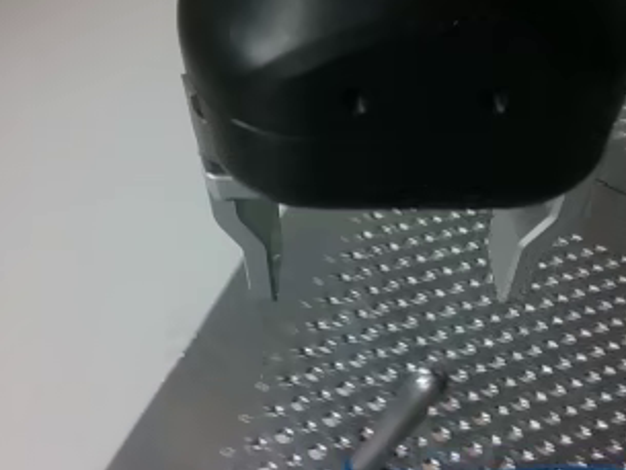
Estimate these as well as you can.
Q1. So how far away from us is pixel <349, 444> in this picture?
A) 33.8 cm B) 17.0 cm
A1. A

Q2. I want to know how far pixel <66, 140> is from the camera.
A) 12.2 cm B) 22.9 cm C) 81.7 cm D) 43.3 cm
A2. D

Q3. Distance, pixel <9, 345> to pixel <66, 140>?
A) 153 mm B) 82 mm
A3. A

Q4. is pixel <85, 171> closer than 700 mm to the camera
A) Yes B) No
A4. A

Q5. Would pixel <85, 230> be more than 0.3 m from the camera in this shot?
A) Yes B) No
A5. A

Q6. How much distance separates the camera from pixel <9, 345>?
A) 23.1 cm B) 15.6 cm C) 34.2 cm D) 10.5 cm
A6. C

